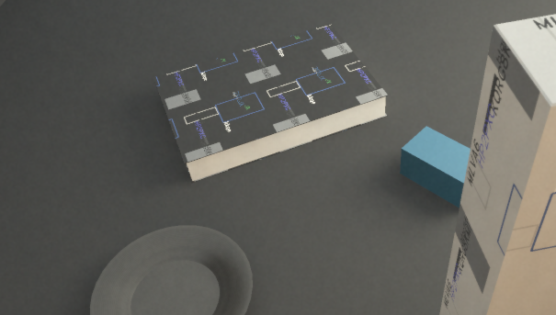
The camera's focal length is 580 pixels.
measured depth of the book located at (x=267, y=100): 66 centimeters
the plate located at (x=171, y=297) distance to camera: 52 centimeters
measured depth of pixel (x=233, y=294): 51 centimeters
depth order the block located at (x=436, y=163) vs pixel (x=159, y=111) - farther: pixel (x=159, y=111)
